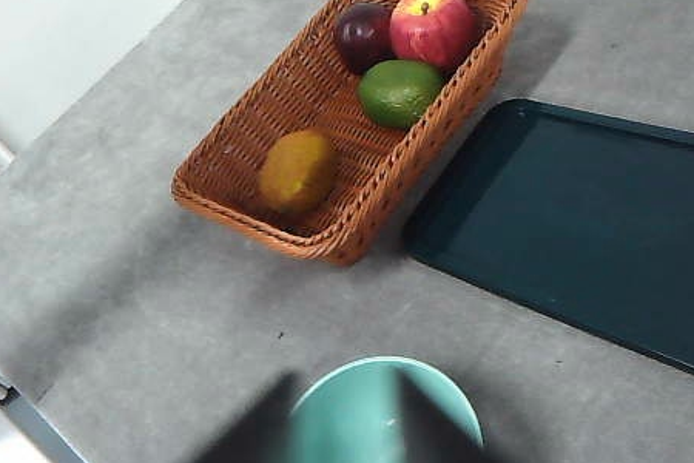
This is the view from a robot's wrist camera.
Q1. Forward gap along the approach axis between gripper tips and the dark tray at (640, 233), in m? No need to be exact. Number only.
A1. 0.31

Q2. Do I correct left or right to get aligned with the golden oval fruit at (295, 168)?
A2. left

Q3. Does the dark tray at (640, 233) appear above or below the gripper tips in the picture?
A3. above

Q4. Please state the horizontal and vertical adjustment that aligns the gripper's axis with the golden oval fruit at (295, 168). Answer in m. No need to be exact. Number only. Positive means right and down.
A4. -0.04, 0.08

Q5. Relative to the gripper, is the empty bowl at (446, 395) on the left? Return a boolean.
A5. false

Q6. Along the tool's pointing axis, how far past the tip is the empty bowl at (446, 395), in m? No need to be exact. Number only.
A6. 0.22

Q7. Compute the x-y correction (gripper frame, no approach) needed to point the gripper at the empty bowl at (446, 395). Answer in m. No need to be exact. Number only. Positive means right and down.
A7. 0.06, 0.16

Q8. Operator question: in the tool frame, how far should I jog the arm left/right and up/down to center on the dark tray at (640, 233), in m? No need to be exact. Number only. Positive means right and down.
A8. 0.19, 0.09

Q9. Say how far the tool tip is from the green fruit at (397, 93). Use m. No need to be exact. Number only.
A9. 0.44

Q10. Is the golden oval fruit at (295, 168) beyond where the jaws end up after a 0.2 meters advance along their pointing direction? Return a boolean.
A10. true

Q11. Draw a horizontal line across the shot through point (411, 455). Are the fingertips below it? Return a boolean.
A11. false

